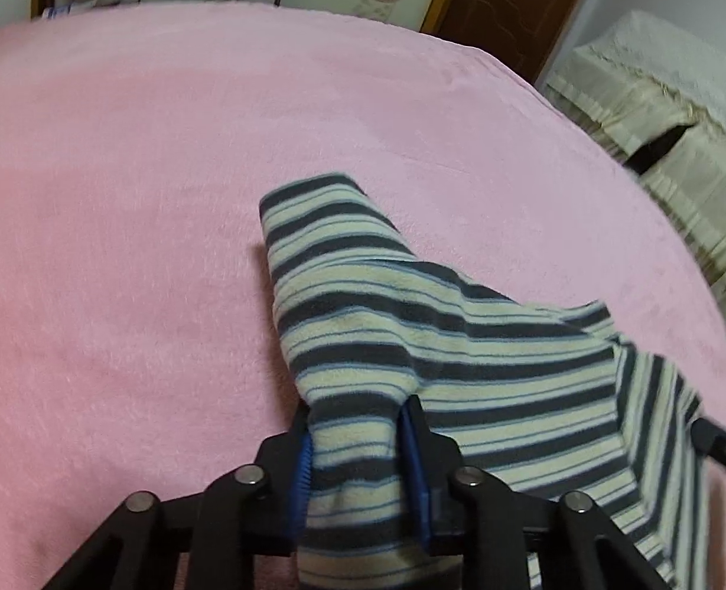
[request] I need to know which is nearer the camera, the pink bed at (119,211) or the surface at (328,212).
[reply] The surface at (328,212)
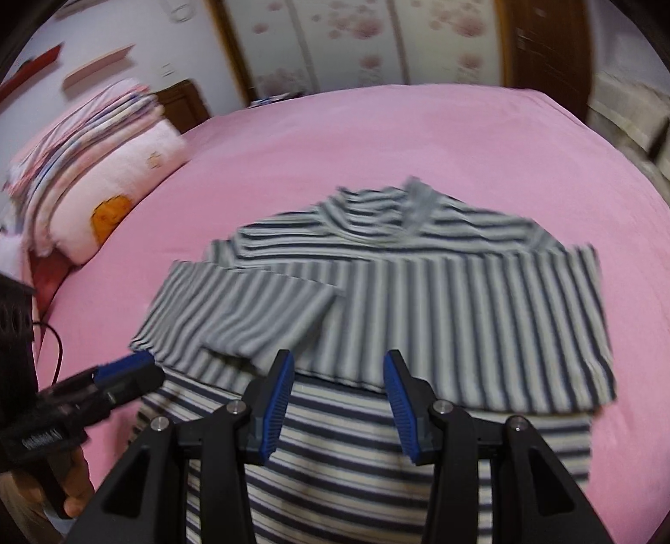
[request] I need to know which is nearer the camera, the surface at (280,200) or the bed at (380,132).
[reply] The surface at (280,200)
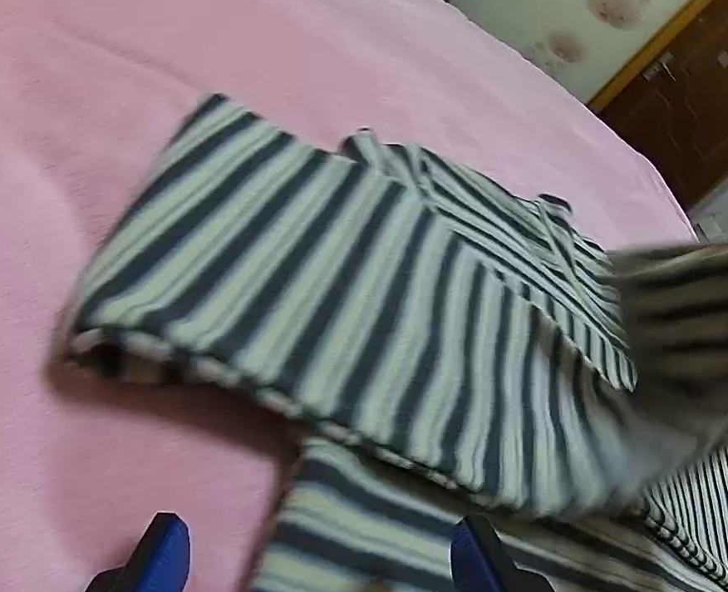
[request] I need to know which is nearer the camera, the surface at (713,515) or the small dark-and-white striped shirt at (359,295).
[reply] The small dark-and-white striped shirt at (359,295)
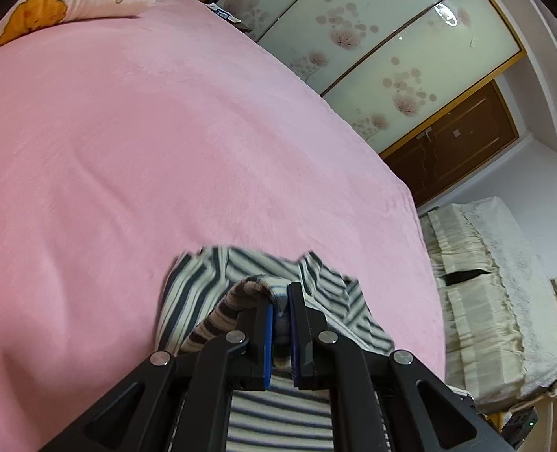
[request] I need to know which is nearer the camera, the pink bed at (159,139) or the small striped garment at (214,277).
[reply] The small striped garment
